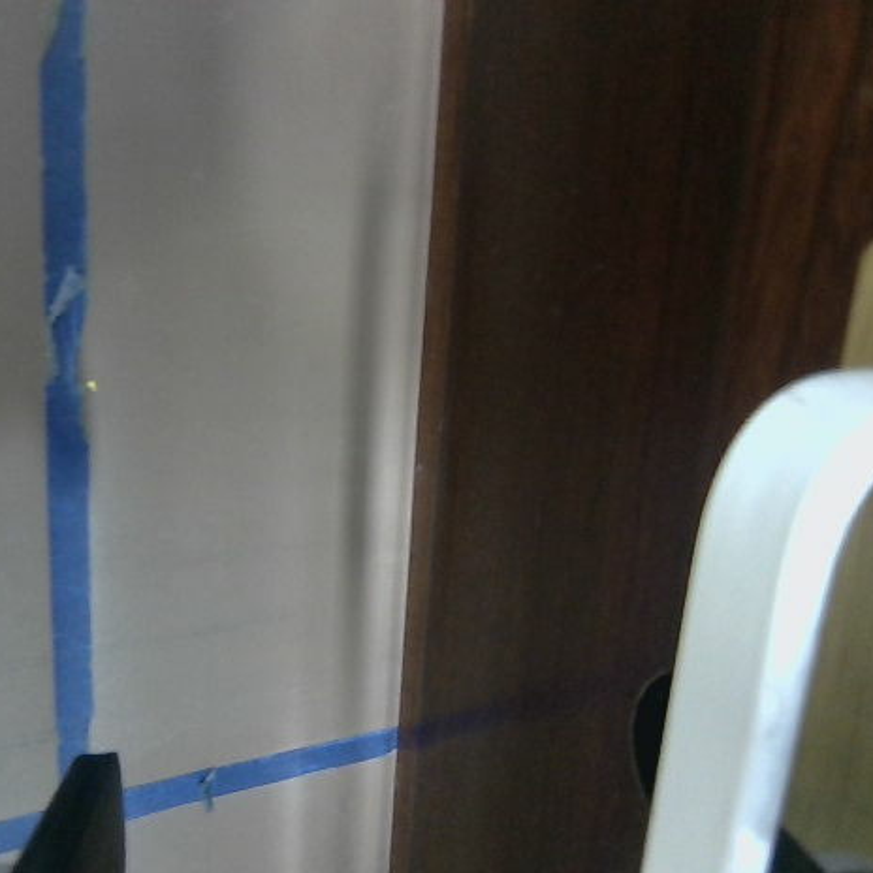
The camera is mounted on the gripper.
**Question:** What's the spacing between the jaw tips and the curved silvery handle (cm)? A rough figure will do. Tell me briefly.
**Answer:** Roughly 9 centimeters.

